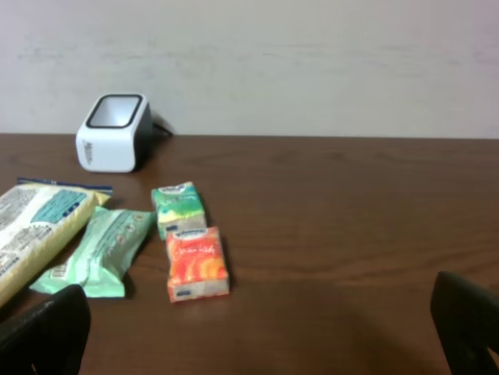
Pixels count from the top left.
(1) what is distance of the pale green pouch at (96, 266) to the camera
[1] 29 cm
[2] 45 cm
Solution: [1]
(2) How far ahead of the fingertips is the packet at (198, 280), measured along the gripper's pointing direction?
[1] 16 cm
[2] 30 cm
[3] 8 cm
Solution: [1]
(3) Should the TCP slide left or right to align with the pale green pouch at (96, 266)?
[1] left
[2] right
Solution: [1]
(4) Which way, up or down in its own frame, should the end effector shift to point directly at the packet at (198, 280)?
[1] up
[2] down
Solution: [2]
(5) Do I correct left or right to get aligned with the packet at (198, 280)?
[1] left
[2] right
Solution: [1]
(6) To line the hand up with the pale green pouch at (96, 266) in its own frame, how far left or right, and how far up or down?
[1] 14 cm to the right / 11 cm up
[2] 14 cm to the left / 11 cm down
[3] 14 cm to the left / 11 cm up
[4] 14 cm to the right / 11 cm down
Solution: [2]
